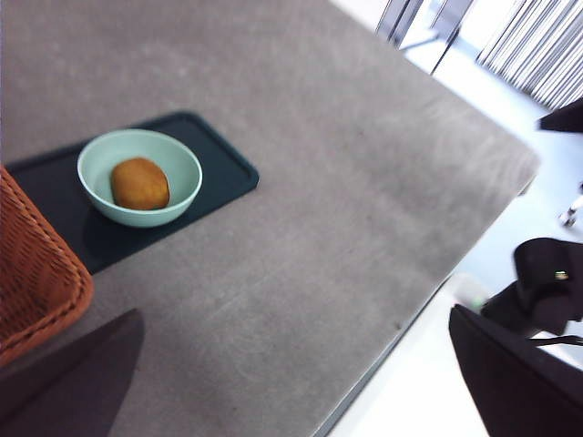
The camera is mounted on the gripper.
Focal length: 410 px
Increasing the gripper's distance from the tan fruit requires a lateral move to the right.
Relative to the brown wicker basket seen at x=28, y=273, the gripper is on the right.
The brown wicker basket seen at x=28, y=273 is the target; the vertical direction the tan fruit needs to travel in the image is down.
